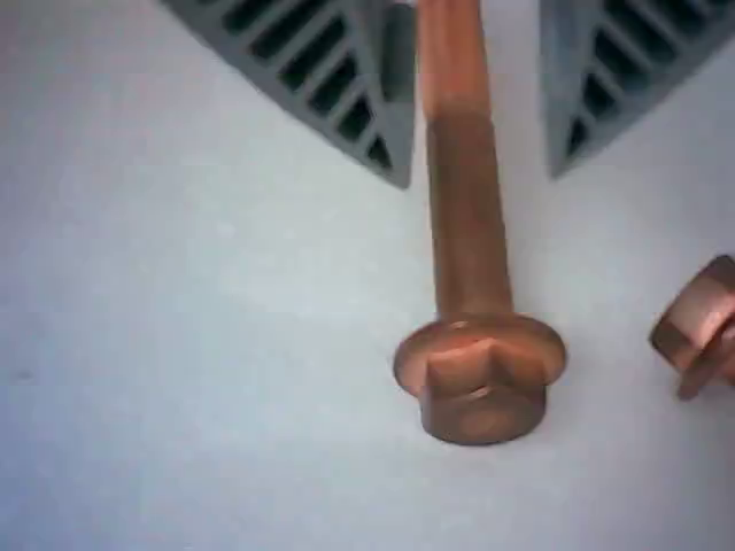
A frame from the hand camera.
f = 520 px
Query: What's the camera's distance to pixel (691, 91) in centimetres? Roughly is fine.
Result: 15 cm.
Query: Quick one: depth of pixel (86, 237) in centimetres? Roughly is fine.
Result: 17 cm.
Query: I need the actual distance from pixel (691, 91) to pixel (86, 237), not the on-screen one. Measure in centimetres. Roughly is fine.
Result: 19 cm.
